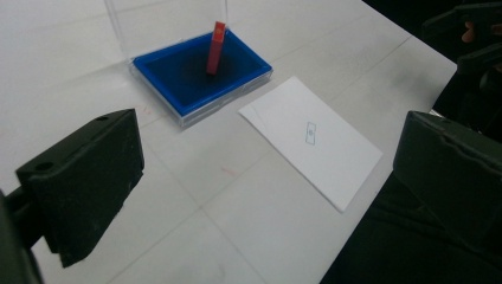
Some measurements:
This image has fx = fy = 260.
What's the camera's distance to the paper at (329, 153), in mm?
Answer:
281 mm
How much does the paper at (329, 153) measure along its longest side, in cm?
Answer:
14.5 cm
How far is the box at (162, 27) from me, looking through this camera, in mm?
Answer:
317 mm
